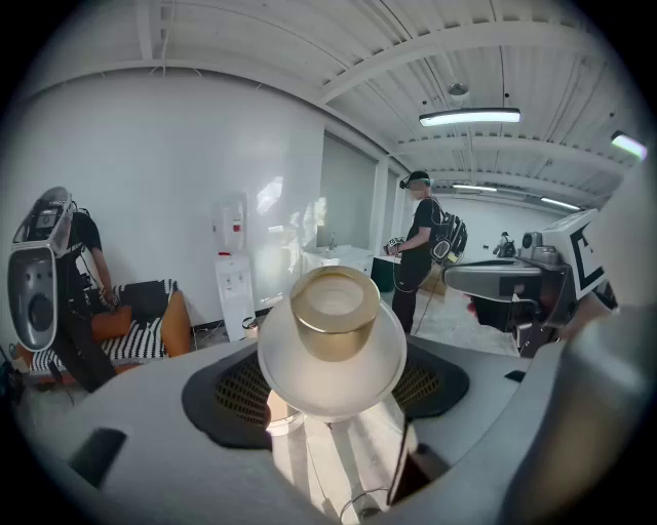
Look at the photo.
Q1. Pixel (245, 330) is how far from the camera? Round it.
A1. Close to 0.7m.

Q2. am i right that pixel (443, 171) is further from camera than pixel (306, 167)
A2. Yes.

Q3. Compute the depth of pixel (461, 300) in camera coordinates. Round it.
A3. I'd say 2.3m.

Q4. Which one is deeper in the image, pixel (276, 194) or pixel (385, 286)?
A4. That would be pixel (385, 286).

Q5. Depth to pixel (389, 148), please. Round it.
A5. Estimated at 2.5m.

